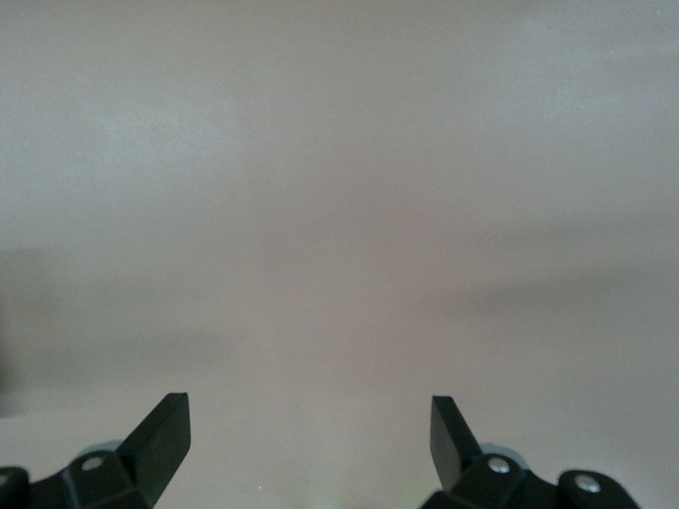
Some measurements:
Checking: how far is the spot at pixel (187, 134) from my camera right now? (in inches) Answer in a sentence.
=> The spot at pixel (187, 134) appears at a camera distance of 21 in.
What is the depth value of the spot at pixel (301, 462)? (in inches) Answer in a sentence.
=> The spot at pixel (301, 462) appears at a camera distance of 25 in.
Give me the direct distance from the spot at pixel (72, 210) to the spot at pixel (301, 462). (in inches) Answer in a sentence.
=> The distance of the spot at pixel (72, 210) from the spot at pixel (301, 462) is about 19 in.
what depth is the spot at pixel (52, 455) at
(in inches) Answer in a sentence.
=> Seen from the camera, the spot at pixel (52, 455) lies at a depth of 25 in.
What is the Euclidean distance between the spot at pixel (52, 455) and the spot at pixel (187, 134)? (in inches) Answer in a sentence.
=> Taking depth into account, the spot at pixel (52, 455) and the spot at pixel (187, 134) are 22 in apart.
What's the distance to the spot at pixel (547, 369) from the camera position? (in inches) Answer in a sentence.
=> From the viewpoint of this photo, the spot at pixel (547, 369) is 23 in away.
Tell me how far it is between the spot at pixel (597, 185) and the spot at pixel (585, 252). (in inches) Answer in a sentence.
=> The 3D distance between the spot at pixel (597, 185) and the spot at pixel (585, 252) comes to 4 in.
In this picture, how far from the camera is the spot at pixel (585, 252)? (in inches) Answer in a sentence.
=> Looking through the camera, the spot at pixel (585, 252) is about 21 in away.
